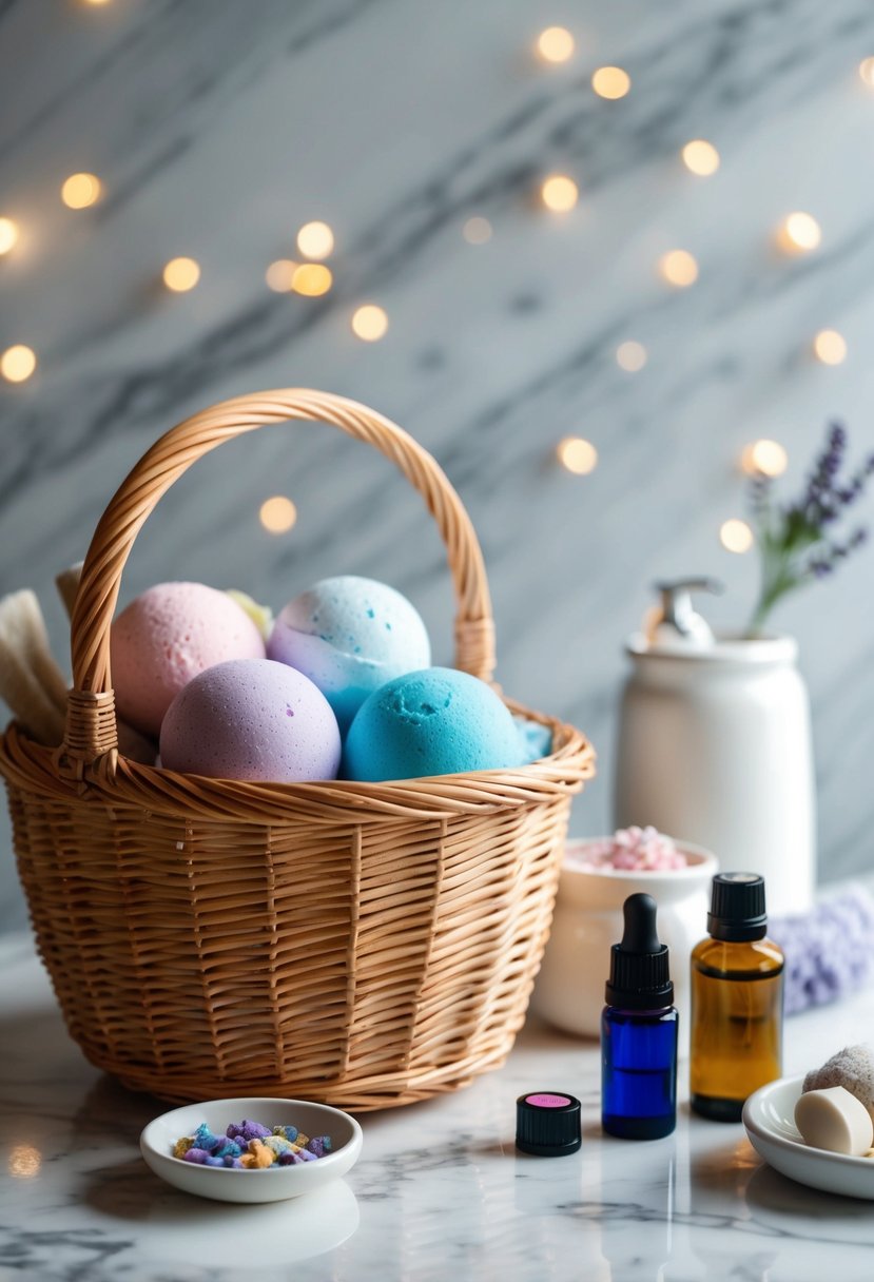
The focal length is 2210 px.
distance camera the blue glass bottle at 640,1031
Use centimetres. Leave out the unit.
79.6

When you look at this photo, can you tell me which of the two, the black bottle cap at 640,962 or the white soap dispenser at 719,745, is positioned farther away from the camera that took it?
white soap dispenser

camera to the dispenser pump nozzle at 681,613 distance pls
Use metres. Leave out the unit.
1.013

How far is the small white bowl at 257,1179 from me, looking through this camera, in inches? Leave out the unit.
28.7

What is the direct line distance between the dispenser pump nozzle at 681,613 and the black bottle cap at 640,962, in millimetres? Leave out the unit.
262

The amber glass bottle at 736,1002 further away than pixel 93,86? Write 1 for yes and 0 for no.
0

